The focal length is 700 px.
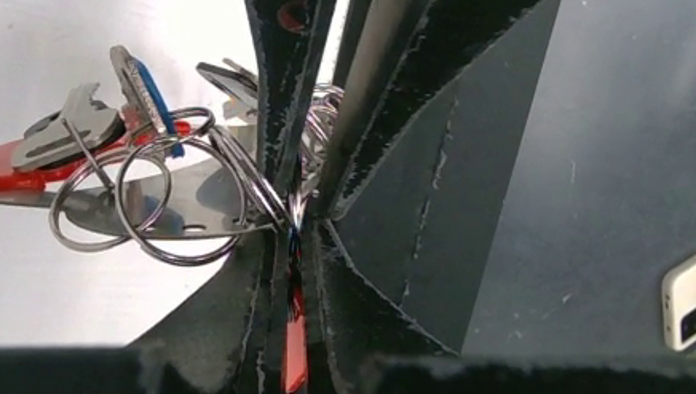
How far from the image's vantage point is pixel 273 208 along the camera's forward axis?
0.131 m

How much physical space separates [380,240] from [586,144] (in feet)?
0.602

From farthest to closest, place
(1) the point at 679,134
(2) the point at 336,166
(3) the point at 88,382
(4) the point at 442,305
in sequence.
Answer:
1. (1) the point at 679,134
2. (4) the point at 442,305
3. (2) the point at 336,166
4. (3) the point at 88,382

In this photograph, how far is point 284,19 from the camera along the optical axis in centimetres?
9.5

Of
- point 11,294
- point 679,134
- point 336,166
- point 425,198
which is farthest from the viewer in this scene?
point 679,134

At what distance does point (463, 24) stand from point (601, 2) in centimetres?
44.2

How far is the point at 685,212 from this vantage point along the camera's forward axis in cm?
60.5

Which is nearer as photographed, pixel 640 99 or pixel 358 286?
pixel 358 286

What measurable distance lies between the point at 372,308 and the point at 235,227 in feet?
0.153

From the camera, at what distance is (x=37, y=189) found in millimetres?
137

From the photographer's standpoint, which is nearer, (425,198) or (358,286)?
(358,286)

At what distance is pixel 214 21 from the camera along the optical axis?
0.350m

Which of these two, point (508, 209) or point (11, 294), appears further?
point (508, 209)

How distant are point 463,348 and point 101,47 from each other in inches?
13.04

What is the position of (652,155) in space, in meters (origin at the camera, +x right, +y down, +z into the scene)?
(0.239, -0.034, 0.561)

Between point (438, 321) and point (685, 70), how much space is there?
281 mm

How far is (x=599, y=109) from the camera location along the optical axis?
516mm

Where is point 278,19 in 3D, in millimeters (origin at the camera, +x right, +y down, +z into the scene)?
(-10, -25, 95)

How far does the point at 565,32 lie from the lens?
47.7 cm

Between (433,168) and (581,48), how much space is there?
0.474 feet

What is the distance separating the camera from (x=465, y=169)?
0.464 meters

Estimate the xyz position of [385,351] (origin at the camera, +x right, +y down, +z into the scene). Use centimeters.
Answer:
(0.4, 1.7, 7.8)

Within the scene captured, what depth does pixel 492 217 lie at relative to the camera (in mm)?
489
